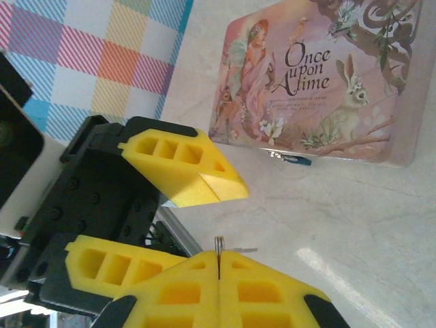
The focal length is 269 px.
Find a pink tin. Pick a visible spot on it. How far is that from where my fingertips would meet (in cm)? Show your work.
Where the fingertips would meet: at (219, 266), depth ≈ 9.3 cm
Pink tin: at (320, 82), depth ≈ 27.1 cm
Forward = object depth − fingertip depth = 27.1 − 9.3 = 17.8 cm
Right of the fingertips ≈ 10.6 cm
Down from the fingertips ≈ -11.9 cm
Straight-line distance = √(forward² + right² + down²) = √(17.8² + 10.6² + (-11.9)²) = 23.9 cm
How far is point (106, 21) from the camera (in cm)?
61.9
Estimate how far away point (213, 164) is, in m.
0.128
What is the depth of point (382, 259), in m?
0.288
